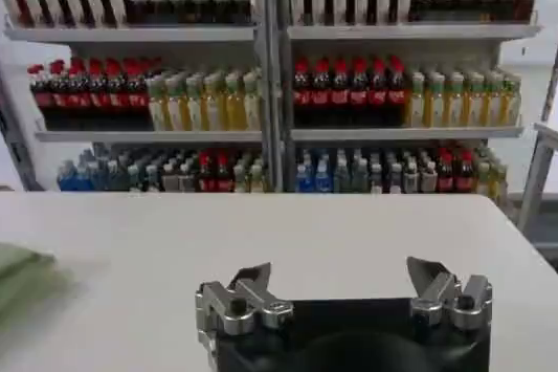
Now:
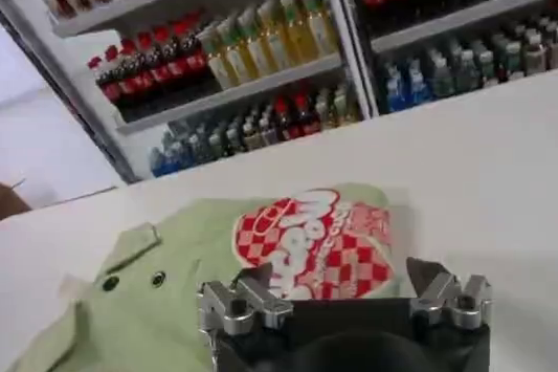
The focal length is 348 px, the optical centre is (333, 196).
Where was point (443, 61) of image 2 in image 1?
[344, 161]
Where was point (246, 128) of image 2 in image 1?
[167, 168]
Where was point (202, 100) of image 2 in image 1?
[133, 133]
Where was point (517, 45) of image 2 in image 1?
[400, 166]
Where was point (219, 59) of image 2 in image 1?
[159, 104]
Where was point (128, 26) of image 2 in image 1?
[83, 48]
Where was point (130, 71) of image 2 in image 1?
[70, 88]
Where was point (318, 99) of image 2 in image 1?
[239, 161]
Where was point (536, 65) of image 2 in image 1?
[410, 185]
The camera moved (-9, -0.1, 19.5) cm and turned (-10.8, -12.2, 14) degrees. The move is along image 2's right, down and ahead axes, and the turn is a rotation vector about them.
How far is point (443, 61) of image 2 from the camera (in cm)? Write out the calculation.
Same point in image 1: (344, 161)
Lens distortion: small
With the camera's turn undone = (344, 161) rotated by (10.8, 12.2, -14) degrees = (403, 80)
Disparity in x = 403 − 443 = -40 px
Pixels from centre = 403 − 333 = 70 px
Depth = (focal length × move right − pixels from centre × move ahead) / disparity = (348 × (-9) − 70 × 19.5) / (-40) = (-3132 − 1365) / (-40) = -4497 / (-40) = 112.4 cm
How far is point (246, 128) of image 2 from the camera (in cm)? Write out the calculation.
Same point in image 1: (167, 168)
Lens distortion: small
With the camera's turn undone = (167, 168) rotated by (10.8, 12.2, -14) degrees = (238, 136)
Disparity in x = 238 − 246 = -8 px, too small to triangulate
Depth by eye ≈ 128.5 cm
